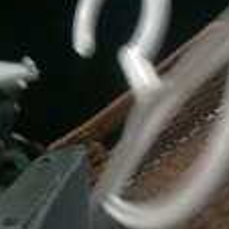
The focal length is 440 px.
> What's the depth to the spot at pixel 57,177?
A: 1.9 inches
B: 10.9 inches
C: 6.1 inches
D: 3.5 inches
D: 3.5 inches
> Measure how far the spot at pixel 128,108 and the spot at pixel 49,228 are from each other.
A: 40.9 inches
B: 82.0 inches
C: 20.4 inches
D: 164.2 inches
C: 20.4 inches
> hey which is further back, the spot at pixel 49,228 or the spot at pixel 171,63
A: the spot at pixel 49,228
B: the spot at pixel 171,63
B: the spot at pixel 171,63
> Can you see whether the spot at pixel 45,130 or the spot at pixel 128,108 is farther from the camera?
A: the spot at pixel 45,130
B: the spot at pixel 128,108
A: the spot at pixel 45,130
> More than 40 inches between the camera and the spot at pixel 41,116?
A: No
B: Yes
B: Yes
